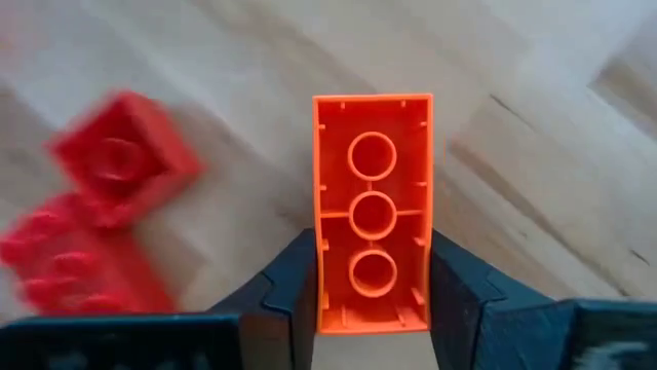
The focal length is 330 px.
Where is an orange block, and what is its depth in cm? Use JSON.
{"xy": [372, 210], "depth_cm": 9.4}
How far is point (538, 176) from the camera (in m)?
0.119
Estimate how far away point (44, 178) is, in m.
0.134
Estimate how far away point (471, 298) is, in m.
0.065
